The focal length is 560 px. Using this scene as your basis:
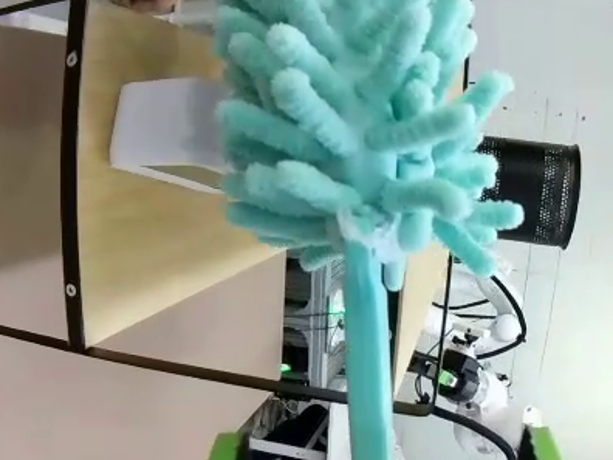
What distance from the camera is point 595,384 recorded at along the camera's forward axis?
10.799 ft

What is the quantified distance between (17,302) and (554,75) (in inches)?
136.16

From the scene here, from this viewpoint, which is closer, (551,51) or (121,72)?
(121,72)

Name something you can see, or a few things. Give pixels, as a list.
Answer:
- handle (373, 418)

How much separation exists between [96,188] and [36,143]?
197mm

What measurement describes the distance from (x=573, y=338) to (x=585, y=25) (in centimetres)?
203.7

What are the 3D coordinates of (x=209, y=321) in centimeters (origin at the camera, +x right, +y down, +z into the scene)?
(-14.5, 13.4, 82.2)

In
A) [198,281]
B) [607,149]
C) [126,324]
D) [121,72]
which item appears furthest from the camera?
[607,149]

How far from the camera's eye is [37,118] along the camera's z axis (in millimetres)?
455

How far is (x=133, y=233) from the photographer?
34.9 cm

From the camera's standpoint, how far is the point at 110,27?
30.1 centimetres

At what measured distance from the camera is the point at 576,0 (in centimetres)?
308.7

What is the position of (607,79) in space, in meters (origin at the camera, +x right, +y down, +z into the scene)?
(1.855, -0.988, 3.099)

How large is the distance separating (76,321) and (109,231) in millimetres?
57

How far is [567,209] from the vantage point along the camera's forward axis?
0.374 m

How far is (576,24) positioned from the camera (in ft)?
10.254

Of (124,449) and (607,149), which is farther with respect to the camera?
(607,149)

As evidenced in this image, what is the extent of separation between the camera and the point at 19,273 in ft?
1.485
